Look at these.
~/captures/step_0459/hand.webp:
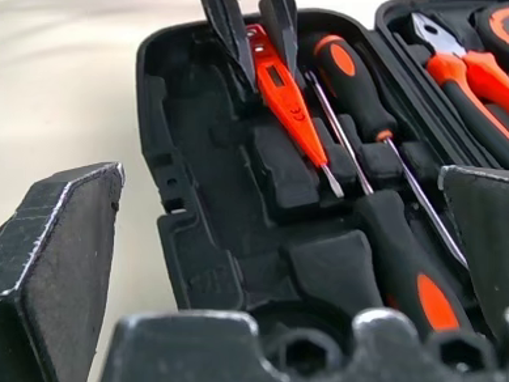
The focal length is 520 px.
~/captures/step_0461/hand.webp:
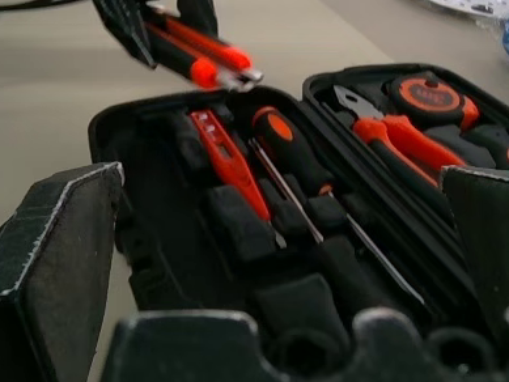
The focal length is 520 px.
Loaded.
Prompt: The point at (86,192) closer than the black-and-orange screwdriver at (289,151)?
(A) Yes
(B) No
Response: (A) Yes

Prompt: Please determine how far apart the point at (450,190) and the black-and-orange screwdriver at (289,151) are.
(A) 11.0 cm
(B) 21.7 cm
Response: (B) 21.7 cm

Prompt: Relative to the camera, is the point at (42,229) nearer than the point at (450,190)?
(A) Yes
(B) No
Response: (A) Yes

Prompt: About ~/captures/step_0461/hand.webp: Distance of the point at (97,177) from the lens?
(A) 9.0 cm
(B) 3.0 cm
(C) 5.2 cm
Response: (A) 9.0 cm

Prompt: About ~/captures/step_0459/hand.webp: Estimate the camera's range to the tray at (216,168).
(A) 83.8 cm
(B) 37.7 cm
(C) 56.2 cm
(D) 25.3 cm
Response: (D) 25.3 cm

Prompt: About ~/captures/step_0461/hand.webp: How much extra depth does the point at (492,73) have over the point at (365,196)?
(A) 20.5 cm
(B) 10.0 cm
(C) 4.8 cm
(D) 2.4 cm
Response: (A) 20.5 cm

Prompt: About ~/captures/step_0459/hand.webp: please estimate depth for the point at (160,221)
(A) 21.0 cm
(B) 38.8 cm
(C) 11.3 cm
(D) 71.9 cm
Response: (A) 21.0 cm

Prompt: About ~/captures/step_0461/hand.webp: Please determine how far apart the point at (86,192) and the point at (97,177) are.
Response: 0.8 cm.

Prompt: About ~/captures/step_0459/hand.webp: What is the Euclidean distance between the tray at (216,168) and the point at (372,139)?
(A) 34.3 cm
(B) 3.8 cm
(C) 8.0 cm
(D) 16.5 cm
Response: (C) 8.0 cm

